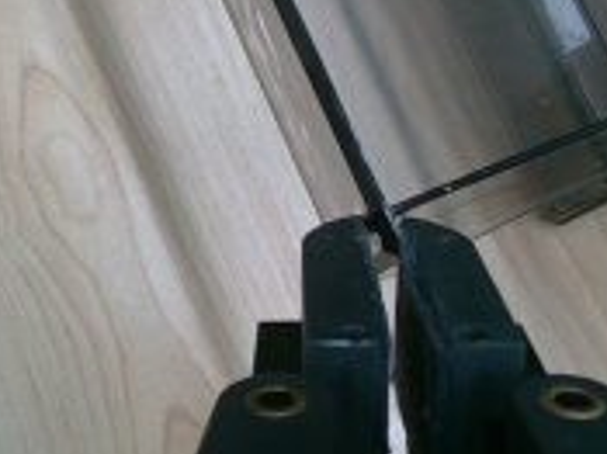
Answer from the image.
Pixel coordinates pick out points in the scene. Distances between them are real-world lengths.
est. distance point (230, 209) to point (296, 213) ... 1.8 cm
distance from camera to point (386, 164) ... 20.9 cm
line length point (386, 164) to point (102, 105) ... 7.8 cm
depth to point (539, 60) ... 22.3 cm
